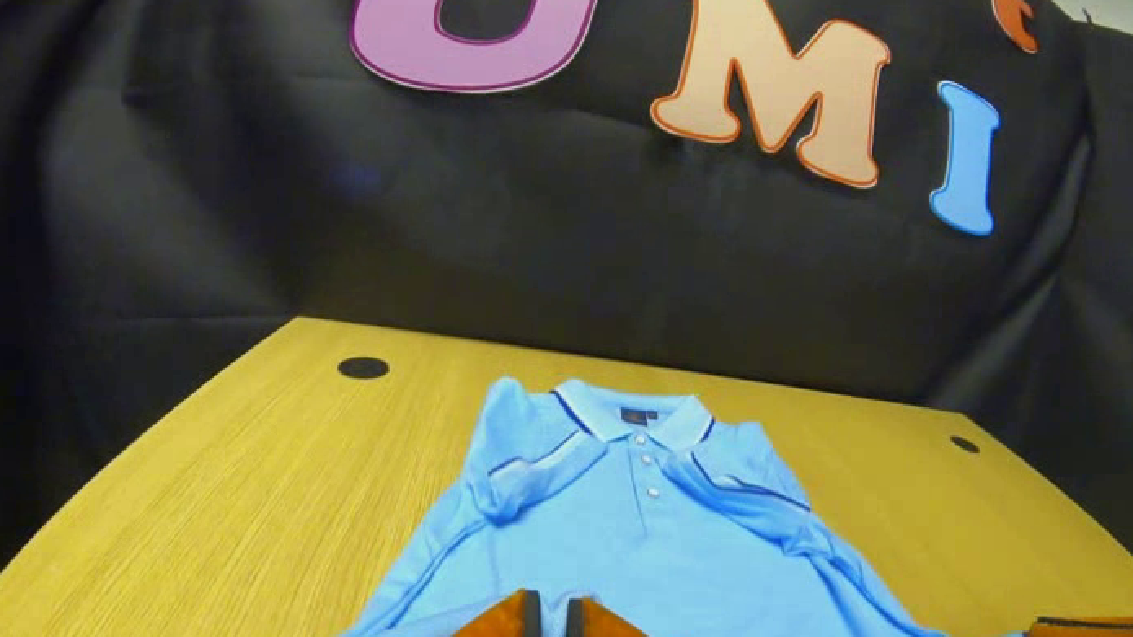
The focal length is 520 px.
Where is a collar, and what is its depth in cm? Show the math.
Position in the image: (597, 404)
Opposite edges: (564, 406), (711, 426)
Span in pixels = √((711 - 564)² + (426 - 406)²) = 148 px
True span ≈ 14.6 cm
Depth = focal length × true span / span in pixels = 520 × 14.6 / 148 = 51.3 cm
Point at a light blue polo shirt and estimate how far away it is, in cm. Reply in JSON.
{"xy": [625, 502], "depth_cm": 37.3}
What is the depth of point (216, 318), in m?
0.543
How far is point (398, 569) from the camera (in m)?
0.264
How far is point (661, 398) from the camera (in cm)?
53.2
